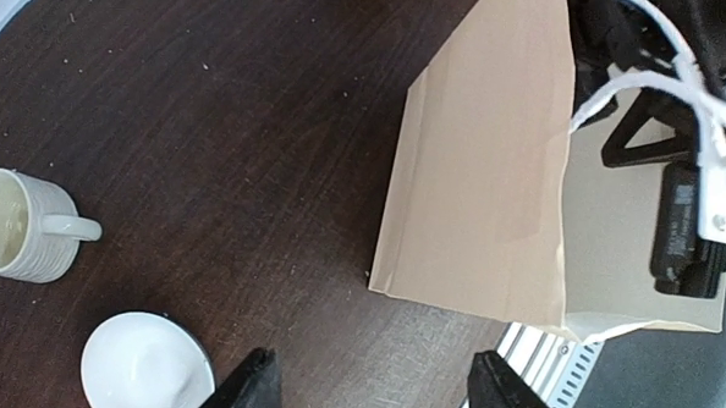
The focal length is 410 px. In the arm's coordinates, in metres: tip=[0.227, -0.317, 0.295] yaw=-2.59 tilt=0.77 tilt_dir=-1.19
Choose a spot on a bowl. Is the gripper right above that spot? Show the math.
Bowl: at (141, 373)
Where the gripper would land: (324, 314)
Error right in the picture ≈ -0.167 m
Error up in the picture ≈ -0.069 m
Picture right, in the arm's axes = (cos(yaw), sin(yaw)) = (cos(-2.59), sin(-2.59)) = (-0.852, -0.524)
Picture up, in the arm's axes = (-sin(yaw), cos(yaw)) = (0.524, -0.852)
Move = error right · picture right + error up · picture up = -0.167 · (-0.852, -0.524) + (-0.069) · (0.524, -0.852) = (0.106, 0.146) m
New position = tip + move = (0.227, -0.317) + (0.106, 0.146) = (0.333, -0.171) m
Distance to move = √(0.106² + 0.146²) = 0.180 m
Lined up (within 0.02 m)? 0.180 ≥ 0.02, so no
